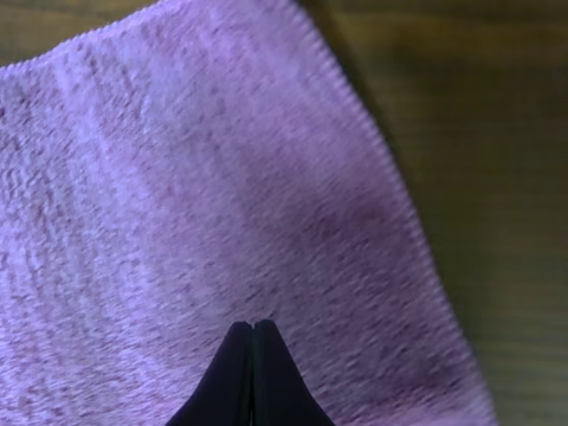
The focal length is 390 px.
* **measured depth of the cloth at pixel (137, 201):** 125 mm
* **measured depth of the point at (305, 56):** 131 mm
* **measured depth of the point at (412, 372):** 123 mm
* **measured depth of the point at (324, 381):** 122 mm
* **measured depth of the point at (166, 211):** 124 mm
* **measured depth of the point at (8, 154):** 122 mm
